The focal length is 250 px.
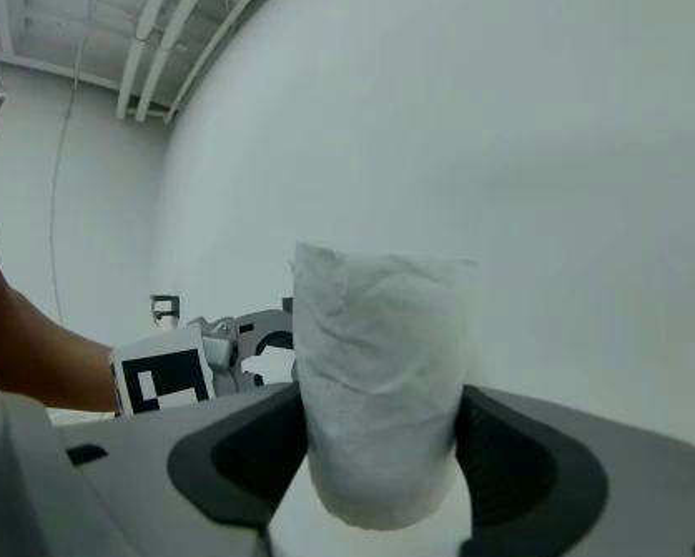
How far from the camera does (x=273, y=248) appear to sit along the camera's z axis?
50.1 centimetres

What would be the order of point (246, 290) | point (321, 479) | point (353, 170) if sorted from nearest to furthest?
point (321, 479)
point (353, 170)
point (246, 290)

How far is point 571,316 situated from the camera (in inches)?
6.93

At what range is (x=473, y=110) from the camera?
24.0cm

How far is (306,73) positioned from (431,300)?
63.6 cm

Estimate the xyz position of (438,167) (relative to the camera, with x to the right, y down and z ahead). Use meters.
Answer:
(0.107, -0.134, 0.272)

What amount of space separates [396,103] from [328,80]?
211mm

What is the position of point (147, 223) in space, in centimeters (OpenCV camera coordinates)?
(-165.9, -42.1, 178.8)

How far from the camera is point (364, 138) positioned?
0.353 metres

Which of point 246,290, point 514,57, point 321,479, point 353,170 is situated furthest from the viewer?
point 246,290

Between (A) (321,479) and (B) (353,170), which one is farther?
(B) (353,170)

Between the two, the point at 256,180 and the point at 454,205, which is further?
the point at 256,180

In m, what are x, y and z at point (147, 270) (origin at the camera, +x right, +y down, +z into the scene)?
(-1.617, -0.045, 1.782)

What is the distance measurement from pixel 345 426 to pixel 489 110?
0.329 m

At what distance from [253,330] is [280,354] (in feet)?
0.860

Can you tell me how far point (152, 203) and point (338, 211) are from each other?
87.86 inches

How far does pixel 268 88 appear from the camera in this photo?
602 millimetres

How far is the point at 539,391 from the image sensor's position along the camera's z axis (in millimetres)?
190

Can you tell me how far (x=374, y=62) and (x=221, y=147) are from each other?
26.36 inches

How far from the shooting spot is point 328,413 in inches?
3.58

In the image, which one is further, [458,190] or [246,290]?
[246,290]

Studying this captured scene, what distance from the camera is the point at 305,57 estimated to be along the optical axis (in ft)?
1.625

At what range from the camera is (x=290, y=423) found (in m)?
0.095
